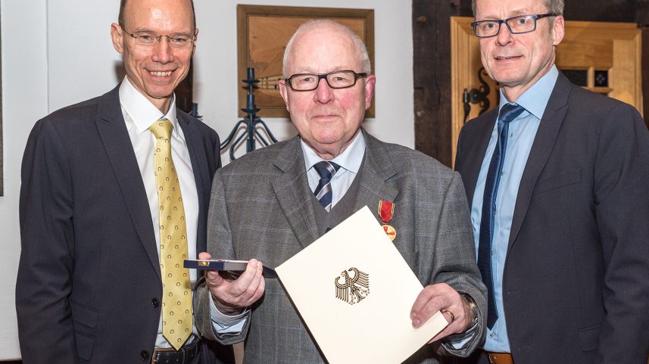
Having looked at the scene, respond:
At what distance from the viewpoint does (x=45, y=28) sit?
3.01 metres

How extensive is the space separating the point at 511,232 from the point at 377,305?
524 mm

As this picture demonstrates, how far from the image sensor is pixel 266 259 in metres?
1.73

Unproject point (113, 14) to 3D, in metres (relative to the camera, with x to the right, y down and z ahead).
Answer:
(-0.83, -0.66, 2.78)

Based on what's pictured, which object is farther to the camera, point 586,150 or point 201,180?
point 201,180

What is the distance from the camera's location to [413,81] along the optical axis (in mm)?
4378

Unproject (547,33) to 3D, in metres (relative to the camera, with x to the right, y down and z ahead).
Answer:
(0.66, -0.44, 2.05)

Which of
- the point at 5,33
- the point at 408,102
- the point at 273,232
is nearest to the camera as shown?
the point at 273,232

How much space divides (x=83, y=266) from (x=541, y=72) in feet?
4.72

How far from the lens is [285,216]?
69.1 inches

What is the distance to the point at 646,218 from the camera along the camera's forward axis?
71.1 inches

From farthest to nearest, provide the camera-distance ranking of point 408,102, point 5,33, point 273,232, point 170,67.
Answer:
point 408,102 → point 5,33 → point 170,67 → point 273,232

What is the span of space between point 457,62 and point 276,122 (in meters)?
1.21

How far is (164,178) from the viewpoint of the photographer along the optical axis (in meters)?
2.06

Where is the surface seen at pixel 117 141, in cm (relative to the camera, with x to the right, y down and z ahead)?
(-60, -12, 203)

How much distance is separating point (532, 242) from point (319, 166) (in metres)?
0.61

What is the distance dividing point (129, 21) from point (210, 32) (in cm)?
200

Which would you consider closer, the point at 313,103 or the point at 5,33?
the point at 313,103

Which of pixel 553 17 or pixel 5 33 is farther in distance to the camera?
pixel 5 33

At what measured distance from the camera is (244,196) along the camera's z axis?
181cm

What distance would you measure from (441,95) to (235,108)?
1.30m

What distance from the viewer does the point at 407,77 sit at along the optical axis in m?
4.37

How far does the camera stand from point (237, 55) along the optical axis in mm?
4103
